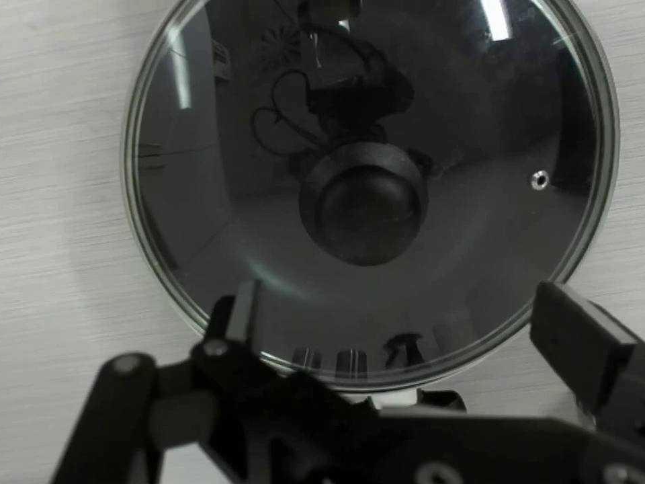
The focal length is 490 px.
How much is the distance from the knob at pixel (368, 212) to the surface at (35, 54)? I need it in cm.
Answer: Close to 28 centimeters.
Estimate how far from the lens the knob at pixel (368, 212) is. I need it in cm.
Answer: Roughly 22 centimeters from the viewpoint.
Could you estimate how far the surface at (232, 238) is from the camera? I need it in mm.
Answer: The depth is 369 millimeters.
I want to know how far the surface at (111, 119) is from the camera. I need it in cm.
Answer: That's 36 centimeters.
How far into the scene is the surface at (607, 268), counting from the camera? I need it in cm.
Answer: It's about 39 centimeters away.
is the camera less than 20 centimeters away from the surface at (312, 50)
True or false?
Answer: False.
